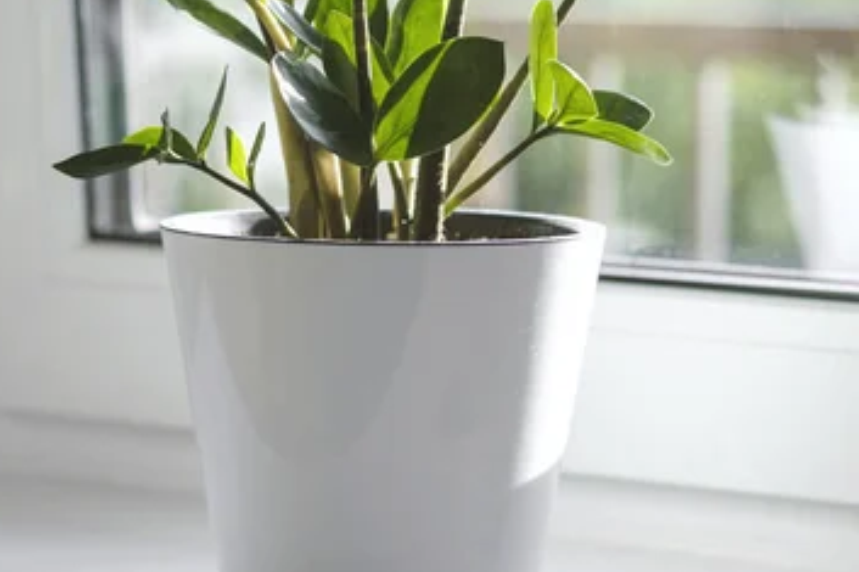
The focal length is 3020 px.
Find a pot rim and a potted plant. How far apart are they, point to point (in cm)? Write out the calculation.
Pot rim: at (249, 217), depth ≈ 108.5 cm
Potted plant: at (378, 88), depth ≈ 102.2 cm
Difference in the image plane ≈ 6.6 cm
Depth difference = 108.5 - 102.2 = 6.3 cm
Total distance = √(difference in the image plane² + depth difference²) = √(6.6² + 6.3²) = 9.1 cm
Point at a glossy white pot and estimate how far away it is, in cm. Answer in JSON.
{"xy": [383, 422], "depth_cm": 99.7}
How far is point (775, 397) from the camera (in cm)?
114.1
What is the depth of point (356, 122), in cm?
98.0
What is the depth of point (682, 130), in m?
1.19
